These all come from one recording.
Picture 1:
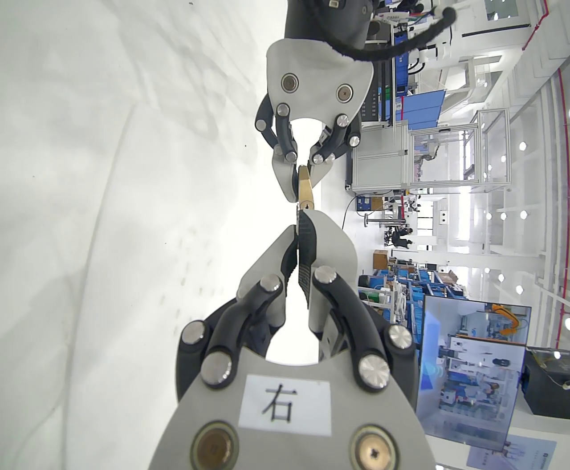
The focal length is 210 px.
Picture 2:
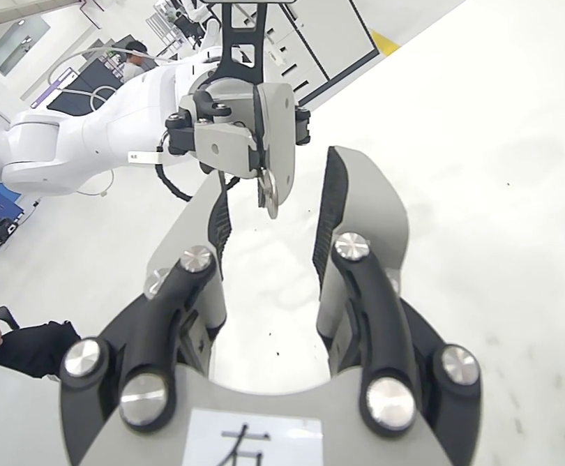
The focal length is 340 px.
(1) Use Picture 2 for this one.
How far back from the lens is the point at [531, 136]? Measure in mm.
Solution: About 303 mm.
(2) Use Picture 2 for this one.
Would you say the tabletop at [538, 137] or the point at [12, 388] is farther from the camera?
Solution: The point at [12, 388] is further.
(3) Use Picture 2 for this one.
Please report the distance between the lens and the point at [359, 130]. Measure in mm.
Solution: The camera is 476 mm from the point at [359, 130].
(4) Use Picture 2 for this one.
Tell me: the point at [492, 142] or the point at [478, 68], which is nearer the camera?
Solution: The point at [492, 142] is closer to the camera.
